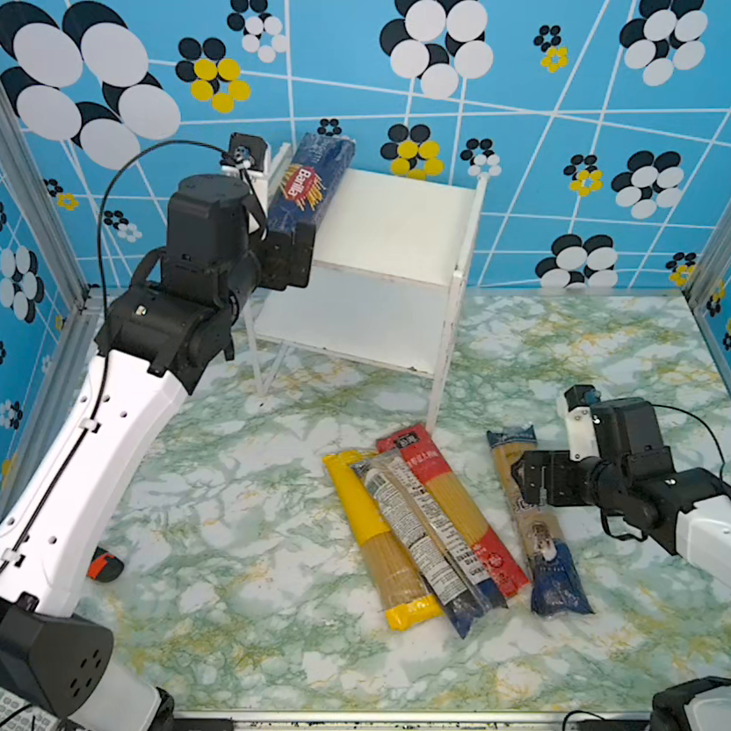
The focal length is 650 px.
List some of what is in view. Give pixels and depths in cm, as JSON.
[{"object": "red spaghetti bag", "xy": [411, 445], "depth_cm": 97.8}, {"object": "white two-tier shelf", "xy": [382, 282], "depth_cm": 78.8}]
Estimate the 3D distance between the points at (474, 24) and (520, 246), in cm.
42.1
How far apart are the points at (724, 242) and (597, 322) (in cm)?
25.3
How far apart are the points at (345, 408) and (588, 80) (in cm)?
61.7
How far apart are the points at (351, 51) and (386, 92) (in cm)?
7.9
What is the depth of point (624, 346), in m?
1.146
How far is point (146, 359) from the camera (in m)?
0.473
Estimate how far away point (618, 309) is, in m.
1.199
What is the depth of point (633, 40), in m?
0.909
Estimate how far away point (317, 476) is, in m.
0.986
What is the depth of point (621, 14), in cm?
87.9
